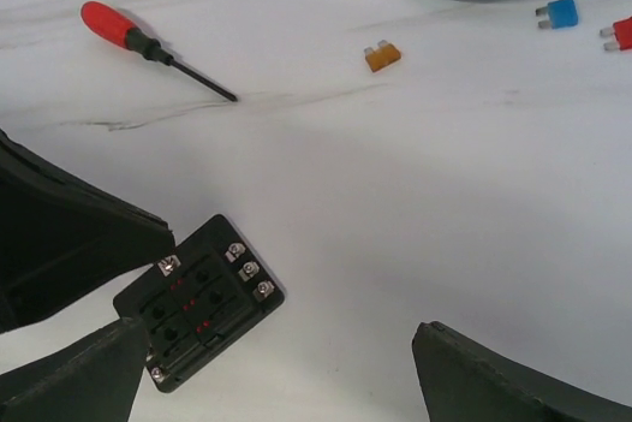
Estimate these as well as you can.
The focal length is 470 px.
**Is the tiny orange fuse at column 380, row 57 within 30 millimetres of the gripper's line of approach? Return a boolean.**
false

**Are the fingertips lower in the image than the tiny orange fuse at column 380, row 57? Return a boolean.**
true

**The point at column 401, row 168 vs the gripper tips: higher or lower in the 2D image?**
higher

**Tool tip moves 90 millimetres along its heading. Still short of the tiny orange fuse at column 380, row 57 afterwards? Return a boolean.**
true

